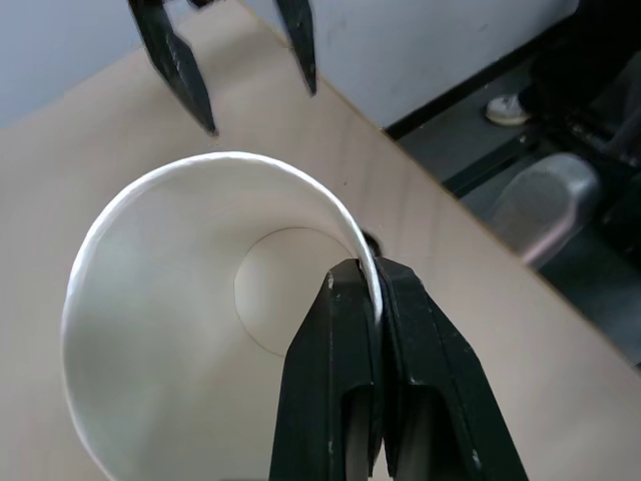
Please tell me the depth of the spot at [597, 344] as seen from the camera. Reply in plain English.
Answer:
Looks like 0.258 m.
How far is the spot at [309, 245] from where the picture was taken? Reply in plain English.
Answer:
I'd estimate 0.138 m.
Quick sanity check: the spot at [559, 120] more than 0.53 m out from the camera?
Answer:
yes
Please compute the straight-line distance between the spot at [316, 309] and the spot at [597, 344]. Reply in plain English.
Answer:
Around 0.267 m, point to point.
